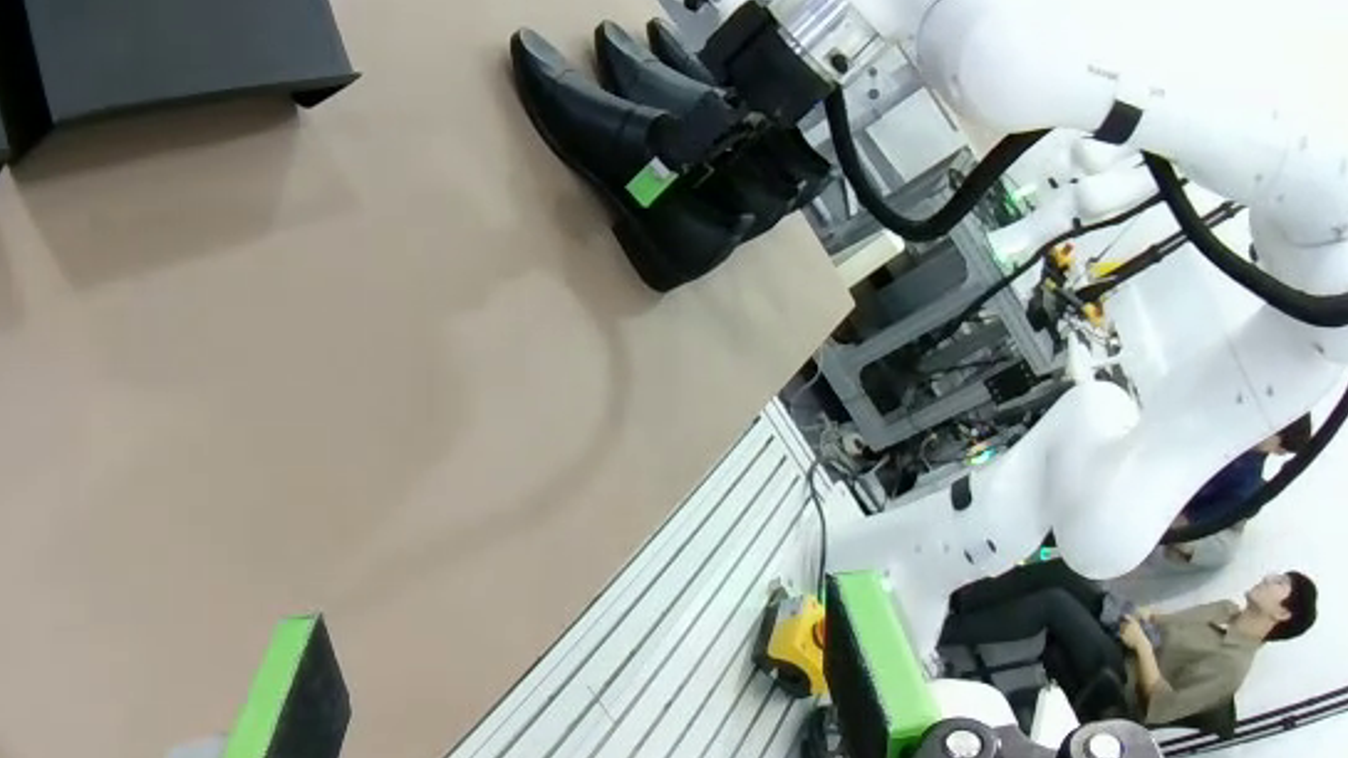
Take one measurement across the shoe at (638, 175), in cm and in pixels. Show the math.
Physical size ~ 27.1 cm
Opposite edges: (519, 30), (712, 266)
Size in the image = sqrt((712 - 519)**2 + (266 - 30)**2) = 305 px
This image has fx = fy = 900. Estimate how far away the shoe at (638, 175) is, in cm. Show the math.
Depth = focal length * physical size / size in the image = 900 * 27.1 / 305 = 80.0 cm
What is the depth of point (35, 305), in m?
0.397
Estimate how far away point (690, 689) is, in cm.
79.1
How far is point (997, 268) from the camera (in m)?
2.333
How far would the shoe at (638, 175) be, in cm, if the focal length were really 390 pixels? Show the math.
Depth = focal length * physical size / size in the image = 390 * 27.1 / 305 = 34.7 cm
